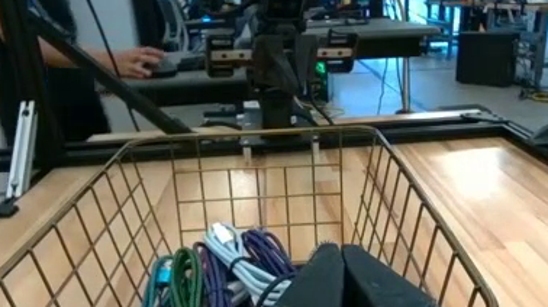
### Estimate the distance from the camera to the spot at (x=267, y=42). Give it in millimeters. Digits only.
544

### How far into the scene is the spot at (x=483, y=116), counting from the camera in millimeters? Digits only.
819

### I'm wondering how far the spot at (x=267, y=42) is from the spot at (x=473, y=191). Give it in millimeters. Digits only.
306

### Estimate the distance from the camera to the spot at (x=522, y=171). Give it in millimeters. Digits only.
615

